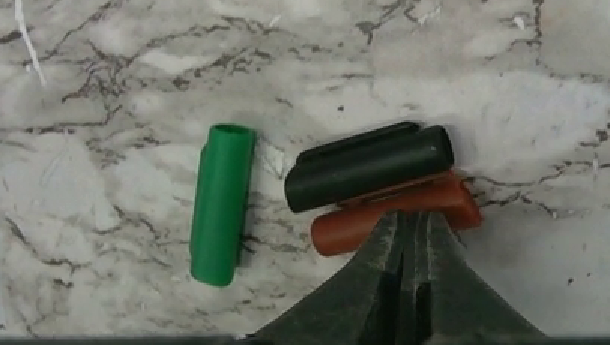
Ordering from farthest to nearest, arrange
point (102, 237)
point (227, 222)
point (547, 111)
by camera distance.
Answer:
1. point (102, 237)
2. point (227, 222)
3. point (547, 111)

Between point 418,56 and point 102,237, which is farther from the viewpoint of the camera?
point 102,237

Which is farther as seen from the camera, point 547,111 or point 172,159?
point 172,159

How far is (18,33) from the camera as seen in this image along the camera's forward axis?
0.200 metres

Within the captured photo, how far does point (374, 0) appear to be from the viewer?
15.4 centimetres

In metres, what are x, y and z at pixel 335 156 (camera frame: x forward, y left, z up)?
(0.160, -0.008, 0.004)

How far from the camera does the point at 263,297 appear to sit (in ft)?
0.614

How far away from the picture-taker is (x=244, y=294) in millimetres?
190

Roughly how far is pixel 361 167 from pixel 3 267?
0.420ft

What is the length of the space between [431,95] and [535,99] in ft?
0.081

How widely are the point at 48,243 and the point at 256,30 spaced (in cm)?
9.6

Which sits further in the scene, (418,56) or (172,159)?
(172,159)

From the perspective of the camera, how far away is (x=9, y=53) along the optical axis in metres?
0.203

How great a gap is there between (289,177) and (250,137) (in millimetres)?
15

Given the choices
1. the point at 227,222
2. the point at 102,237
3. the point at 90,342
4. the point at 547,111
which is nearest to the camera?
the point at 90,342

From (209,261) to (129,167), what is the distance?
3.8 cm

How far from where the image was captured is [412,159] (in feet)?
0.489

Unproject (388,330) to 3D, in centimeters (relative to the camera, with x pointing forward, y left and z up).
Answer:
(9.5, -1.2, -2.3)

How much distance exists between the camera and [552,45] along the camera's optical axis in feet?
0.456

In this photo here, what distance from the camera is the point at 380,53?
0.157m

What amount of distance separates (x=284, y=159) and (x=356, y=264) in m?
0.069

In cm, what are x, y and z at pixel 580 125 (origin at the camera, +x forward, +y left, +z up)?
(14.0, -6.3, 1.1)

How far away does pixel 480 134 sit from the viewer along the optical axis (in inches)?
5.93
